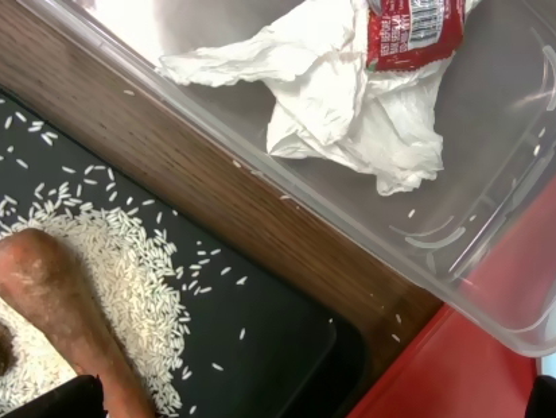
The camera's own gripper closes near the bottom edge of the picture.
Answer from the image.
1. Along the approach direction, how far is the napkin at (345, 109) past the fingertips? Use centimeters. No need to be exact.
Roughly 15 centimeters.
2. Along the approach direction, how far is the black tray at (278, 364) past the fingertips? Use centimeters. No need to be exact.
Roughly 14 centimeters.
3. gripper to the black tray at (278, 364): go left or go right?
Left, that's it.
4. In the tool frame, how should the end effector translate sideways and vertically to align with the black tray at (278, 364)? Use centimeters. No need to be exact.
Go 2 centimeters left and 12 centimeters down.
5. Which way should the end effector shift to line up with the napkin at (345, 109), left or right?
That's right.
